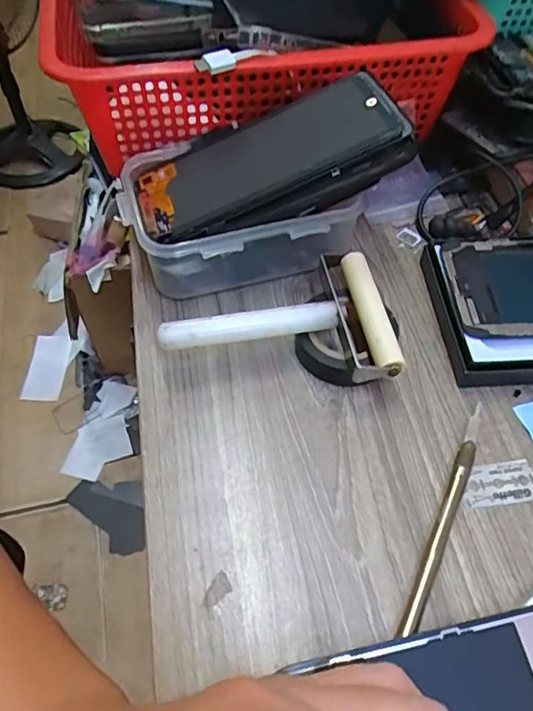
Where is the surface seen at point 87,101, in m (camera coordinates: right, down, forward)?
(-0.113, -0.161, 0.355)

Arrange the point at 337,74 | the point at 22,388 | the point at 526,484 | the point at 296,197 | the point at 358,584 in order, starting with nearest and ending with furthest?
the point at 358,584, the point at 526,484, the point at 296,197, the point at 337,74, the point at 22,388

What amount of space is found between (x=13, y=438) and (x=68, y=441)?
148mm

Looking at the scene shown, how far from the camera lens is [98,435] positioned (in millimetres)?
1113

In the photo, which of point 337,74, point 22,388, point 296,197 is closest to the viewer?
point 296,197

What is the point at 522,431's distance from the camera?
30.1 cm

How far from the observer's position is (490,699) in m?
0.22

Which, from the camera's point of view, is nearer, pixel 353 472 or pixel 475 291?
pixel 353 472

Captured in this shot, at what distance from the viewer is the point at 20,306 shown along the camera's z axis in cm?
138.3

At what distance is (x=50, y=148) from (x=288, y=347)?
1.43m

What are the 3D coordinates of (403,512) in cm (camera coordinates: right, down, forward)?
(6.7, 7.7, 27.4)

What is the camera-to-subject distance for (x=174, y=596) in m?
0.25

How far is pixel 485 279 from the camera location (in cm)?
33.6

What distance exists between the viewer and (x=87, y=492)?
1.04 m

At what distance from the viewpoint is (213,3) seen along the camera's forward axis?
38.0 centimetres

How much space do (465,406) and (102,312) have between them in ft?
2.68

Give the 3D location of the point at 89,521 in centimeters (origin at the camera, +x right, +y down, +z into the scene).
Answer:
(-31.9, 29.8, 101.1)

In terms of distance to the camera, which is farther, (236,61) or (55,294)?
(55,294)

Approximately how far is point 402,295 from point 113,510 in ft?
2.69

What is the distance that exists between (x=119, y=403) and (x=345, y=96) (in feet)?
3.00

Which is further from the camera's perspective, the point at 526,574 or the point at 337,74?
the point at 337,74

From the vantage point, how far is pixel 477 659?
229 millimetres

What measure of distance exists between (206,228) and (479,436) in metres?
0.18
